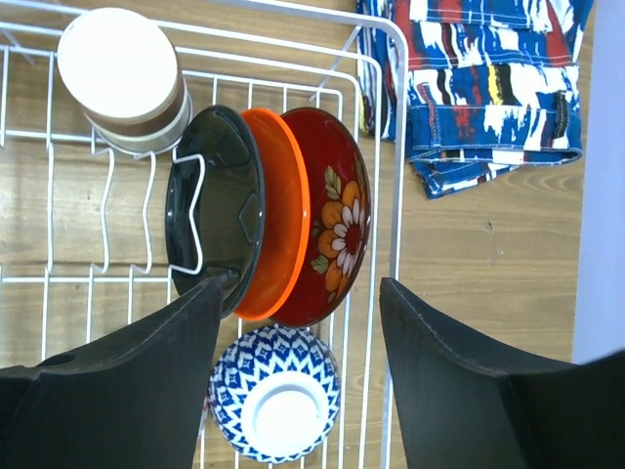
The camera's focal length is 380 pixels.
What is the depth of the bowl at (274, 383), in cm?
29.7
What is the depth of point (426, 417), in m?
0.088
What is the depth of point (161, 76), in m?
0.223
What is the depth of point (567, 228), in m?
0.442
